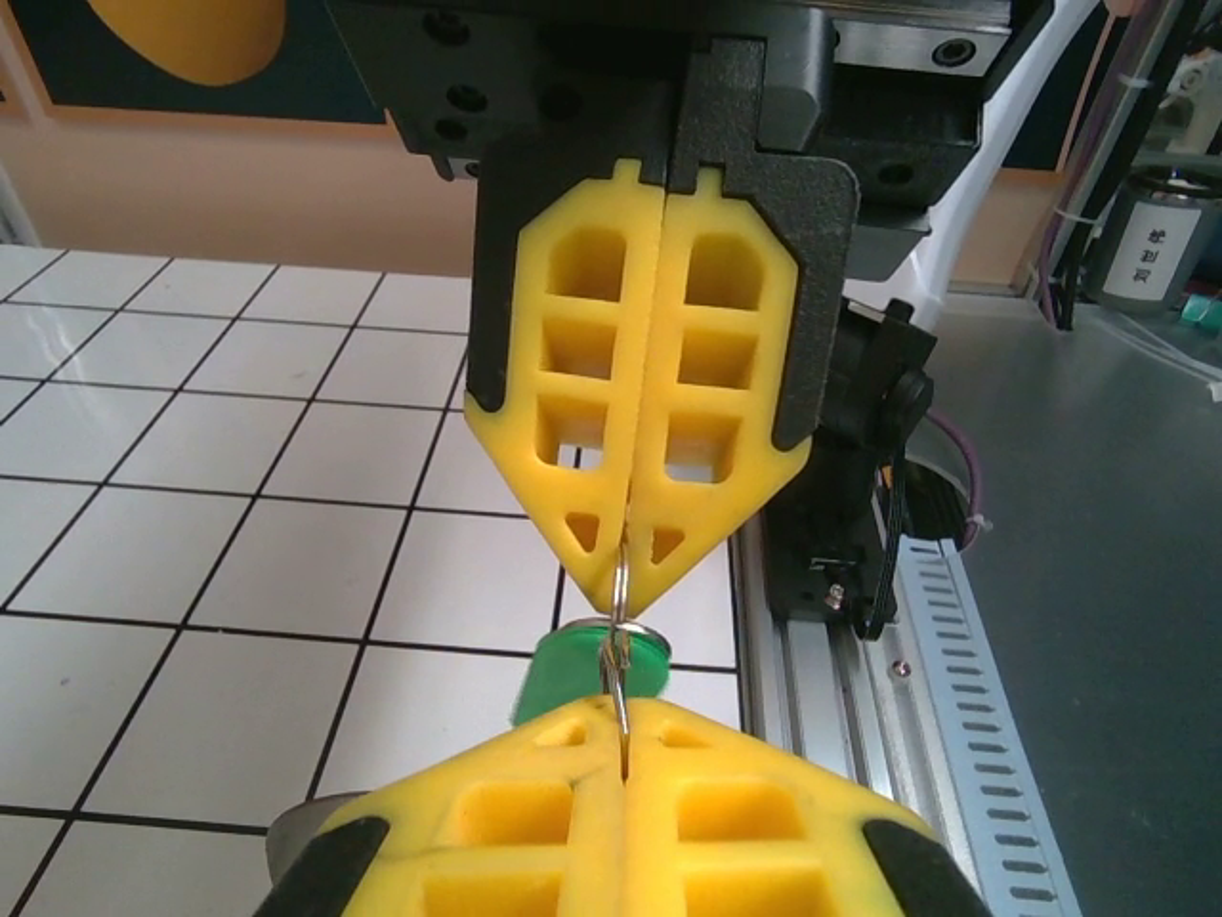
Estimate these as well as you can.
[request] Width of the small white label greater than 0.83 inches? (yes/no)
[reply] yes
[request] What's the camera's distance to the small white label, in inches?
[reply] approximately 25.7 inches
